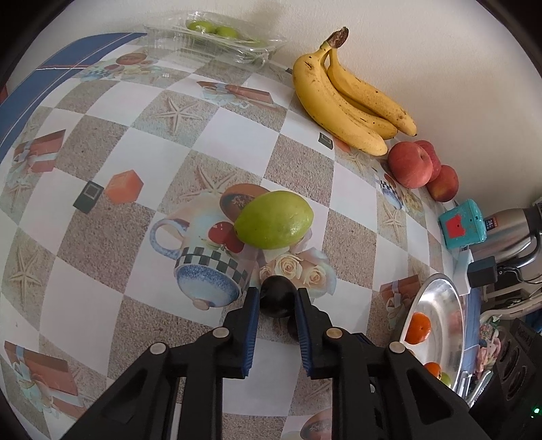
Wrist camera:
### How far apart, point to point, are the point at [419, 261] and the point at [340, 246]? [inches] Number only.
6.0

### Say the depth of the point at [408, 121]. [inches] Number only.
9.4

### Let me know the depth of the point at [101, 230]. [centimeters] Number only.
10.9

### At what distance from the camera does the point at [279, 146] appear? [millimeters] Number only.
189

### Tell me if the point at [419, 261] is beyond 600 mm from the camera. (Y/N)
N.

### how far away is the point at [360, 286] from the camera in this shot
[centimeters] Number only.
18.1

